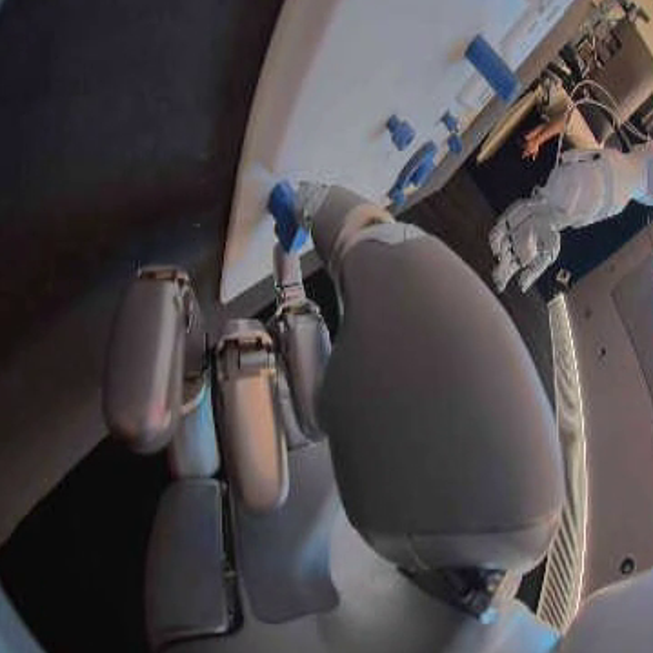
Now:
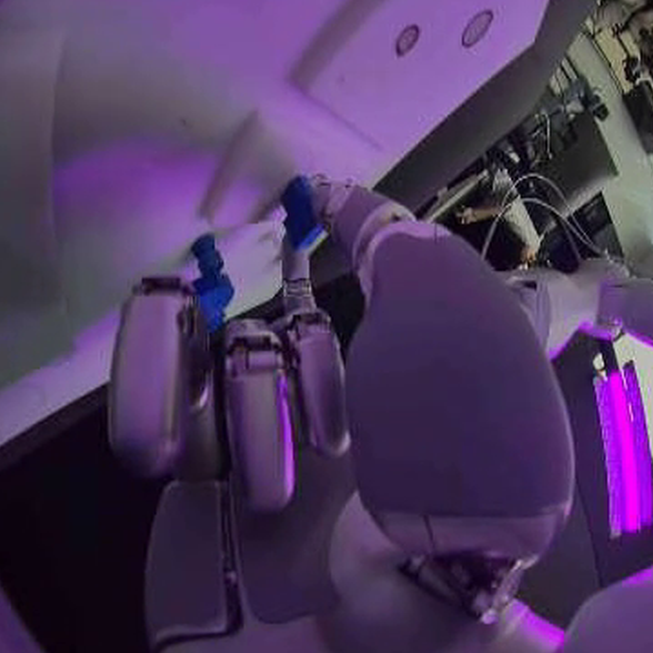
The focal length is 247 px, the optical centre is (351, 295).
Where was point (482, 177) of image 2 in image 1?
[538, 93]
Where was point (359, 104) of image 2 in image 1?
[513, 52]
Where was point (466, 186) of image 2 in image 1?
[524, 104]
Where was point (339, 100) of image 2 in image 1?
[510, 51]
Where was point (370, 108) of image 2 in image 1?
[514, 53]
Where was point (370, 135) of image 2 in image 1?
[508, 65]
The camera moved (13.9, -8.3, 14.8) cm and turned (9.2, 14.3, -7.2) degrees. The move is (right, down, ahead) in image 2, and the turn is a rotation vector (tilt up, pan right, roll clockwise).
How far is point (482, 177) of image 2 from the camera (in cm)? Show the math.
In image 1: (538, 93)
Lens distortion: too large to triangulate
Depth by eye ≈ 123.7 cm
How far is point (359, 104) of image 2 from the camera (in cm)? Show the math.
In image 1: (513, 52)
Lens distortion: too large to triangulate
Depth by eye ≈ 10.2 cm
